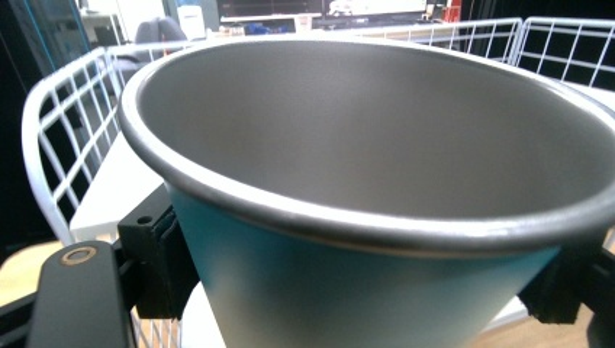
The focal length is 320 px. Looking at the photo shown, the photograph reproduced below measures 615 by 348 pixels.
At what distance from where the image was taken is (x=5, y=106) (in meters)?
0.930

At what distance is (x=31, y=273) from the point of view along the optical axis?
38.3 cm

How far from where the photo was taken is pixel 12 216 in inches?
40.80

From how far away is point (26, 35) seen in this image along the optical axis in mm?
985

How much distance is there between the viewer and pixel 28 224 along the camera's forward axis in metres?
1.065

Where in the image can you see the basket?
(58, 145)

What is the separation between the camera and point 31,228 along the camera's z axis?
1074 mm

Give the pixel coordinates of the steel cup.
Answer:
(363,180)

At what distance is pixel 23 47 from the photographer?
97.2 cm

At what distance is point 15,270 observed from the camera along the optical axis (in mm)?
387
